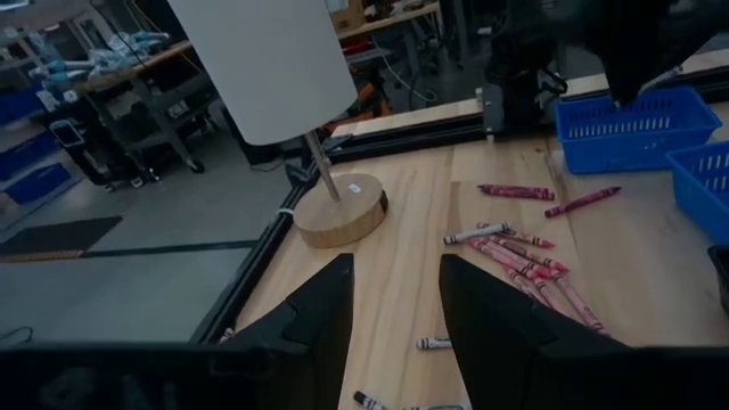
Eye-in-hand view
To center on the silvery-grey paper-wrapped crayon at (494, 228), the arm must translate right.
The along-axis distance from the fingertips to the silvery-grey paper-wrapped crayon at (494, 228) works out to 0.30 m.
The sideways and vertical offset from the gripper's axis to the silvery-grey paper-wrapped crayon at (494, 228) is 0.14 m to the right and 0.11 m down.
